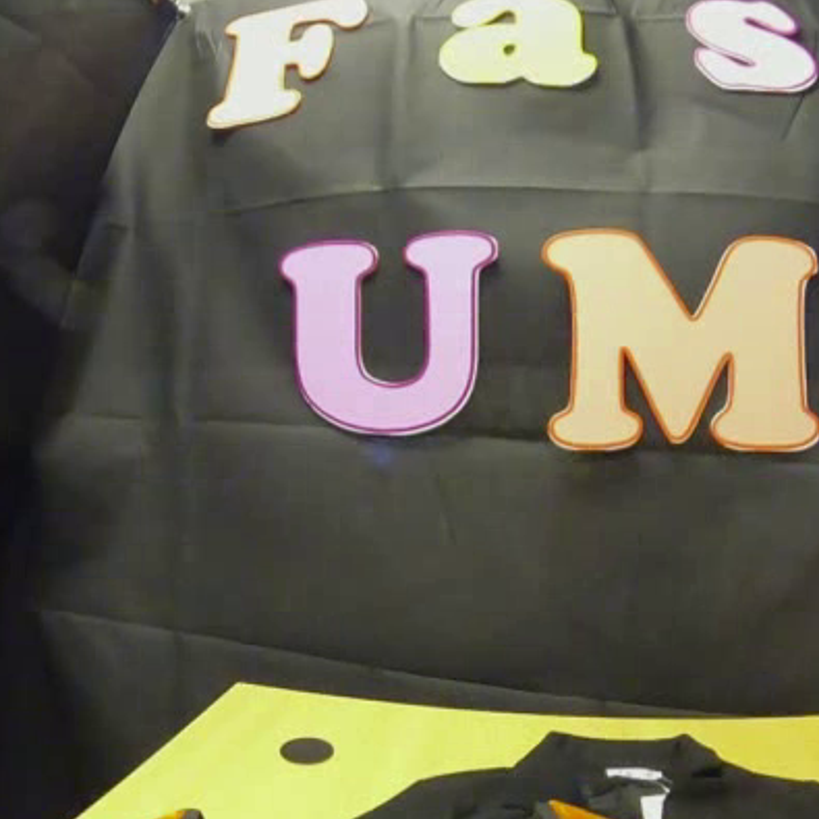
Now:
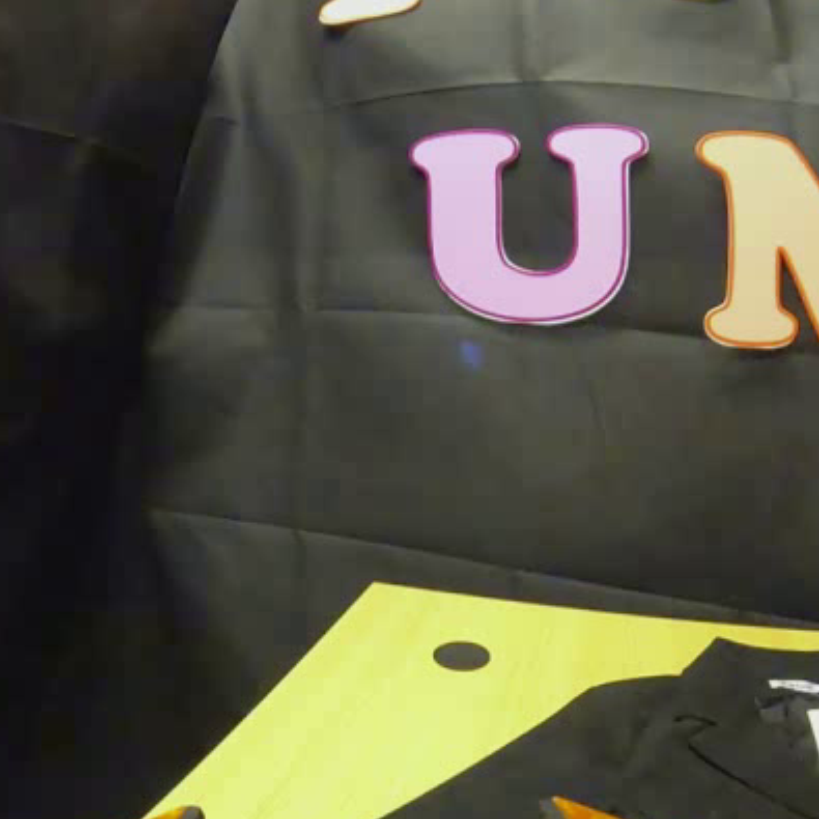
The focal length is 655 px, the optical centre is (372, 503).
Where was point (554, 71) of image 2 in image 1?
[415, 177]
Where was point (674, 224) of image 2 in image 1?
[525, 328]
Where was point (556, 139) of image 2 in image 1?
[412, 248]
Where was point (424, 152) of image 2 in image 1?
[291, 264]
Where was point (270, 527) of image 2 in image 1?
[151, 628]
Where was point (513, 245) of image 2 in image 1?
[370, 357]
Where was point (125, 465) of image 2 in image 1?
[12, 564]
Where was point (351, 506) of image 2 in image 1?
[224, 609]
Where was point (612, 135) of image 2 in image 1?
[465, 242]
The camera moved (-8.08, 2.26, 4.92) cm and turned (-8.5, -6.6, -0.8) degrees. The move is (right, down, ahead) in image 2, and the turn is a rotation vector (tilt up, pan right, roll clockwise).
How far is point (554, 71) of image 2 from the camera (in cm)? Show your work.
Match in image 1: (415, 177)
Lens distortion: too large to triangulate
Depth: about 64.9 cm
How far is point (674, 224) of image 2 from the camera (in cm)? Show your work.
Match in image 1: (525, 328)
Lens distortion: too large to triangulate
Depth: about 64.6 cm
